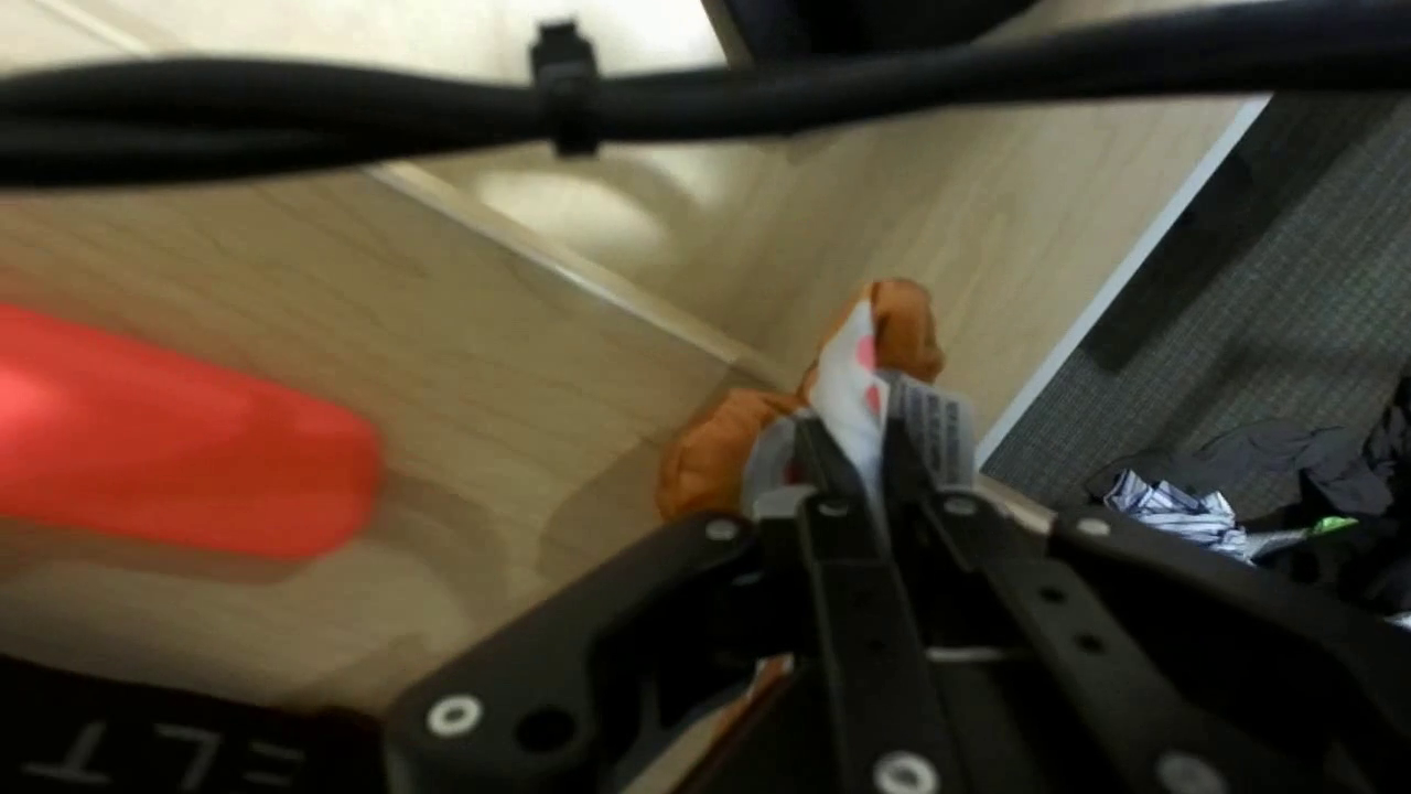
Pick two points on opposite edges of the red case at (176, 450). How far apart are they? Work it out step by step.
True size ≈ 3.8 cm
Edges: (158, 541), (196, 360)
Size in pixels = √((196 - 158)² + (541 - 360)²) = 185 px
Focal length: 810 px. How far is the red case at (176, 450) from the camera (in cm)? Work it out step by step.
Distance = focal length × true size / size in pixels = 810 × 3.8 / 185 = 16.6 cm
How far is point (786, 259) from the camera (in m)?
0.263
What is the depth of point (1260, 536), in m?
1.249
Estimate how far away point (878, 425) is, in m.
0.154
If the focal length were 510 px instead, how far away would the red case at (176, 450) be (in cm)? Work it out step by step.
Distance = focal length × true size / size in pixels = 510 × 3.8 / 185 = 10.5 cm
